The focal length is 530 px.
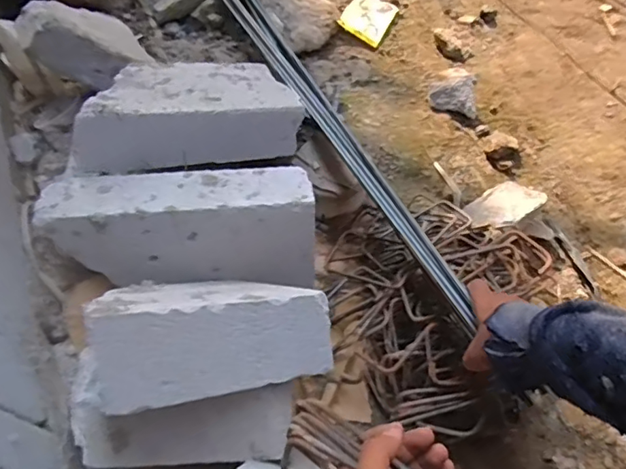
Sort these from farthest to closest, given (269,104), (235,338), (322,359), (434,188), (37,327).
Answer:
(434,188) > (269,104) > (37,327) > (322,359) > (235,338)

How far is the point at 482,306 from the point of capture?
20.65 inches

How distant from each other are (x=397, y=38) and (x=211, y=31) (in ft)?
1.162

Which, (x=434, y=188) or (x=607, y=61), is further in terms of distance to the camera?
(x=607, y=61)

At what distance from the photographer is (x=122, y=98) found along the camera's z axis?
642 mm

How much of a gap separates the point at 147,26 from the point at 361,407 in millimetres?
833

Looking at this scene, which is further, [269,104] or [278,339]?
[269,104]

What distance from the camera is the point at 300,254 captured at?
619mm

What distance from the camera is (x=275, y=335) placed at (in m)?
0.463

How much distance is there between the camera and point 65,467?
564 millimetres

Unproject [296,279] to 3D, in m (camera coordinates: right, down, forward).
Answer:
(-0.020, 0.054, 0.635)

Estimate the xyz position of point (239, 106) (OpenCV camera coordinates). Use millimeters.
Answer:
(-93, -164, 682)

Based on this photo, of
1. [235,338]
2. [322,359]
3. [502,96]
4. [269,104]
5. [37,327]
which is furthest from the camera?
[502,96]

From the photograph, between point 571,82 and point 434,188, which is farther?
point 571,82

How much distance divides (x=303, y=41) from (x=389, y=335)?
591mm

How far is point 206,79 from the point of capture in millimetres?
748

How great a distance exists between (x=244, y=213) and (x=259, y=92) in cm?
23.5

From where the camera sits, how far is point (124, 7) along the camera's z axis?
1.052 meters

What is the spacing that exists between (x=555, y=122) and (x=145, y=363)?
2.720 ft

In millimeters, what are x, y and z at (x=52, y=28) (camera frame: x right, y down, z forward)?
(-364, -289, 747)

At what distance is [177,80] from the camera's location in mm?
728

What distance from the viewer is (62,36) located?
757 millimetres

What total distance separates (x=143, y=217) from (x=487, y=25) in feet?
2.716
